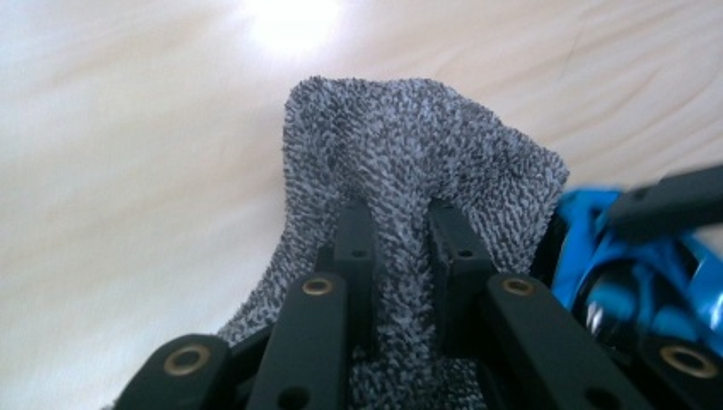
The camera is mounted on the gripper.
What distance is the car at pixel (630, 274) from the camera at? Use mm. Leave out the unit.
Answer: 116
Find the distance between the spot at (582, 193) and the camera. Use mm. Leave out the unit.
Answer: 131
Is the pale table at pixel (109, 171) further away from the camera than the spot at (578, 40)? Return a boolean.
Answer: false
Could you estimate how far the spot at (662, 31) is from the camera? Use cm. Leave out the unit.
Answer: 20.3
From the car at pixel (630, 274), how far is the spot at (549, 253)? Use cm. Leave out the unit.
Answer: 2.5
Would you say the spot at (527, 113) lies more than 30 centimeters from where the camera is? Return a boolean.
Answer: false
